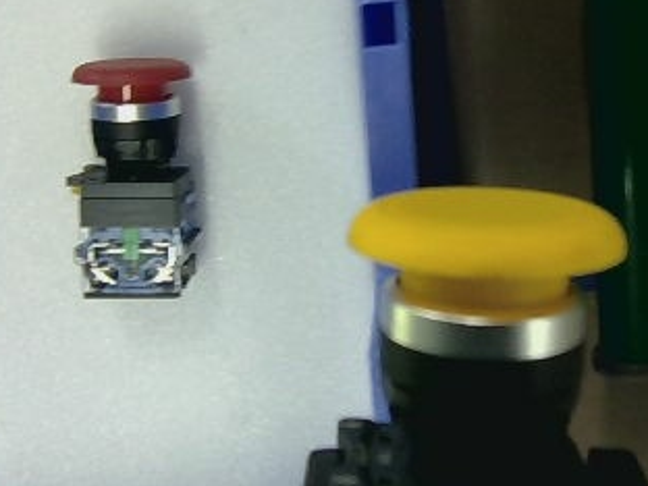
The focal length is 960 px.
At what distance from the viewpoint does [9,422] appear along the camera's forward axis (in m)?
0.378

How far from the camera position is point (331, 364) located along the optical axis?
0.363 meters

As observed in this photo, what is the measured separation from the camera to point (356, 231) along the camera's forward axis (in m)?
0.152

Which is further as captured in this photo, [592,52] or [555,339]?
[592,52]

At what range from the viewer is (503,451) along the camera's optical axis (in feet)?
0.445

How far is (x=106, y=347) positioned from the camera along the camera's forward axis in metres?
0.368

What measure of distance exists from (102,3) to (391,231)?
0.748 feet

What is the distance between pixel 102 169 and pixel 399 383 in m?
0.222

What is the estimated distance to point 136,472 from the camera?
37.8 centimetres

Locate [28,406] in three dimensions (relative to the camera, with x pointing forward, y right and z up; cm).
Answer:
(37.6, -10.9, -6.0)

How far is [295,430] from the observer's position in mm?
369

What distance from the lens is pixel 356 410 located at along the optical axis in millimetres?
365

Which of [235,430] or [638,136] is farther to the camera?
[235,430]

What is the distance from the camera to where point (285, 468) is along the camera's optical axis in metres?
0.373

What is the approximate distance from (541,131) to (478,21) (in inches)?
1.94

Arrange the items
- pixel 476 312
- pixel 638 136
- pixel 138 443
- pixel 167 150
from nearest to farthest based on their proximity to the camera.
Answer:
1. pixel 476 312
2. pixel 638 136
3. pixel 167 150
4. pixel 138 443

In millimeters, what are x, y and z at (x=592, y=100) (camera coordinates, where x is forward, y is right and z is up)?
(302, 87, 46)

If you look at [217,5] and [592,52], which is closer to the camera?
[592,52]

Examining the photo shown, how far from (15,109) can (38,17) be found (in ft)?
0.111

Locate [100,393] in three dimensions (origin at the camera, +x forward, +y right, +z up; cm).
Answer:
(37.2, -8.2, -5.5)

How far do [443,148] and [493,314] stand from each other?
242mm

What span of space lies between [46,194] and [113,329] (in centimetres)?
5.5

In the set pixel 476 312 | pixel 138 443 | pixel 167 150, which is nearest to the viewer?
pixel 476 312
